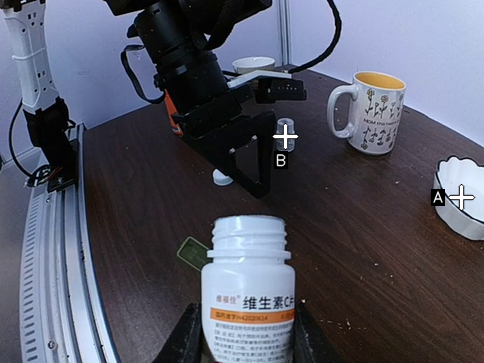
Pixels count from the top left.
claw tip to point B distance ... 13.1 inches
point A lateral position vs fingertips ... right: 12.3 inches
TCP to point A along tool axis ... 7.3 inches
